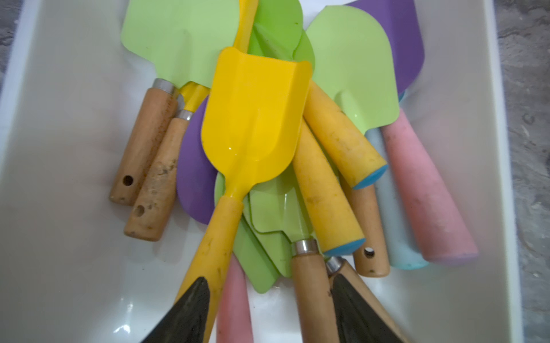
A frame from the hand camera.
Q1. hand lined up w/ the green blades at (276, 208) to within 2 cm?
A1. Yes.

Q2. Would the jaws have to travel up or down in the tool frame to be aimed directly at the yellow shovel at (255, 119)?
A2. Up.

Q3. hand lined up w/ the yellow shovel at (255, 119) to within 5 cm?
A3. No.

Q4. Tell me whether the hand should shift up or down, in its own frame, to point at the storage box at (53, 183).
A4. Up.

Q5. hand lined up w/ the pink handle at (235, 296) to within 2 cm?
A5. No.

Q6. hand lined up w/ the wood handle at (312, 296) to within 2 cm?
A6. No.

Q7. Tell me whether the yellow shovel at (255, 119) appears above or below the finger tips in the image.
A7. Above.

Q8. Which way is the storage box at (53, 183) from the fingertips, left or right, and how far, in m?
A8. Left 0.110 m.

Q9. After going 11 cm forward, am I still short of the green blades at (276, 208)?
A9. No.

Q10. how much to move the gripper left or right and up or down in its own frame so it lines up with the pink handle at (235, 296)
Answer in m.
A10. Left 0.022 m and down 0.031 m.

